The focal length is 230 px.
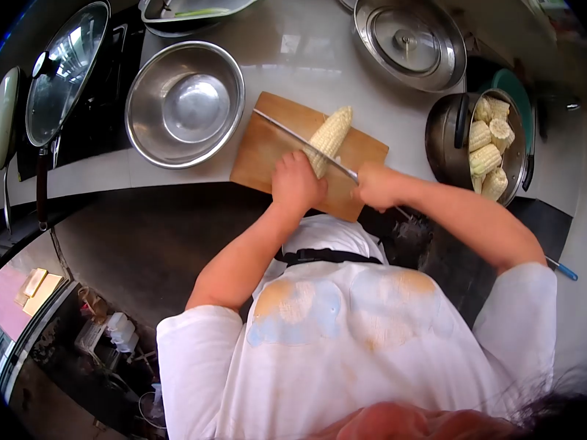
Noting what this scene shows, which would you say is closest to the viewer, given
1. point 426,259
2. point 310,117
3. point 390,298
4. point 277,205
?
point 390,298

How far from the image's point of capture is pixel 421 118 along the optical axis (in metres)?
0.45

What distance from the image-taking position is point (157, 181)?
1.492ft

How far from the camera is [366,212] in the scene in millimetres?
1381

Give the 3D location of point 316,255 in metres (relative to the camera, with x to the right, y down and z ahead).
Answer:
(0.038, 0.059, 0.367)

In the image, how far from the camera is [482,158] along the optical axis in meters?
0.33

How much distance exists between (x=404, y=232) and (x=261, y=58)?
54.72 inches

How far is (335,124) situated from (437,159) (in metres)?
0.28

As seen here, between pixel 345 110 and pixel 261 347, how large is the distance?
16.31 inches

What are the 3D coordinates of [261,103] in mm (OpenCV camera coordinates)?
(-65, -232, 401)

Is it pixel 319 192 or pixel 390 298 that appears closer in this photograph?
pixel 390 298

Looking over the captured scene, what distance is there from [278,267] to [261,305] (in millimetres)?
201

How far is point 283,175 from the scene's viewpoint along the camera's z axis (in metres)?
0.39

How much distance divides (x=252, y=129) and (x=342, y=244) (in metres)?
0.29

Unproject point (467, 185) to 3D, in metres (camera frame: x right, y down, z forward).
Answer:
(0.374, -0.075, 0.372)

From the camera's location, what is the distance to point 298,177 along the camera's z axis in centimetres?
37.7

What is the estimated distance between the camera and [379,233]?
4.746 feet

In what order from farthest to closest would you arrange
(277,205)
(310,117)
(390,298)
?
(310,117) > (277,205) > (390,298)

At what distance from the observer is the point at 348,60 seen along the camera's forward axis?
405 mm

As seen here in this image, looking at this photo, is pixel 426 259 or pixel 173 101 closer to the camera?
pixel 173 101

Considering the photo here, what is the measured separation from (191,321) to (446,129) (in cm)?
58.6

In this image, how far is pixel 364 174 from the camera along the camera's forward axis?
32.8 centimetres

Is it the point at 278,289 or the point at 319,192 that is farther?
the point at 319,192
